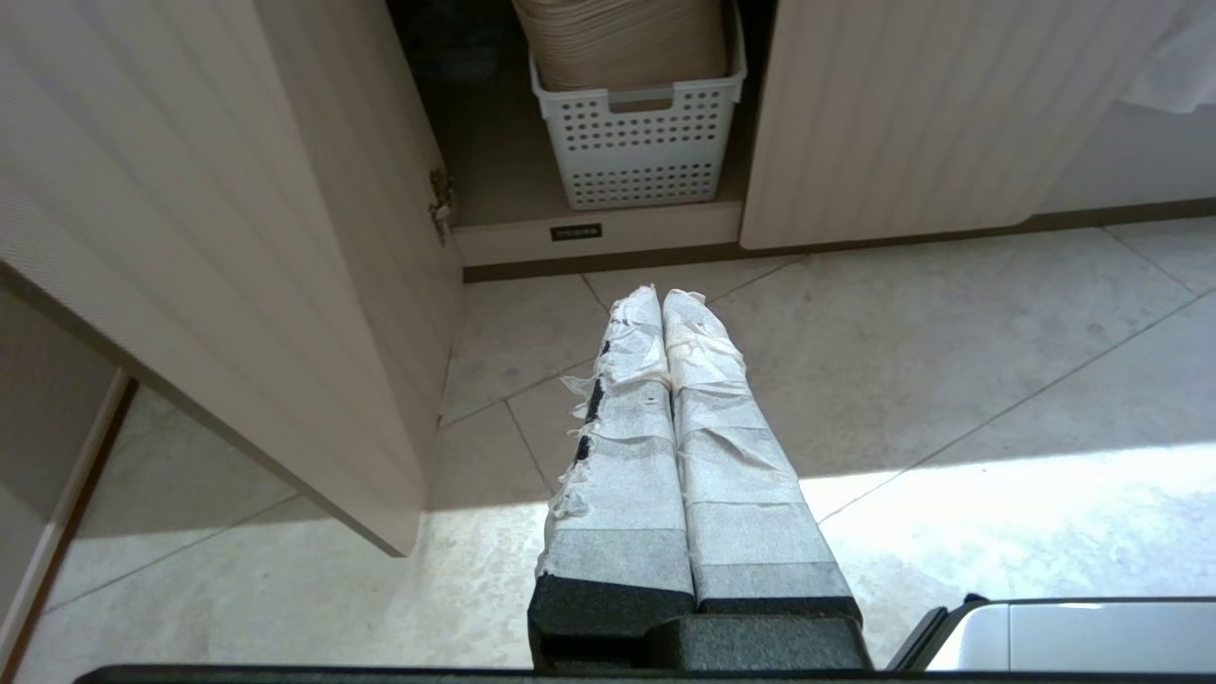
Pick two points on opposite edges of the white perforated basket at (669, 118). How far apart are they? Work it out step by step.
Real span ≈ 23.6 cm
Edges: (553, 146), (738, 102)
Span in the image = √((738 − 553)² + (146 − 102)²) = 190 px
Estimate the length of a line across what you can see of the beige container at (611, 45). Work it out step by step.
Real span ≈ 24.1 cm
Edges: (529, 45), (725, 45)
Span in the image = 725 − 529 = 196 px
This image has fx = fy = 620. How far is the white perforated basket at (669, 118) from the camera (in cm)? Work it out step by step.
Distance = focal length × real span / span in the image = 620 × 23.6 / 190 = 77.0 cm
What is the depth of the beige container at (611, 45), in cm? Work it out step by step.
Distance = focal length × real span / span in the image = 620 × 24.1 / 196 = 76.2 cm
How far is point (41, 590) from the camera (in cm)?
71.2
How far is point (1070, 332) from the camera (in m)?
0.814
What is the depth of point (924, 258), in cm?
89.9
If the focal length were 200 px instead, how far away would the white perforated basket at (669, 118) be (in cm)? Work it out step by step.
Distance = focal length × real span / span in the image = 200 × 23.6 / 190 = 24.8 cm
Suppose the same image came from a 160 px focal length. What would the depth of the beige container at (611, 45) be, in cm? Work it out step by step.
Distance = focal length × real span / span in the image = 160 × 24.1 / 196 = 19.7 cm
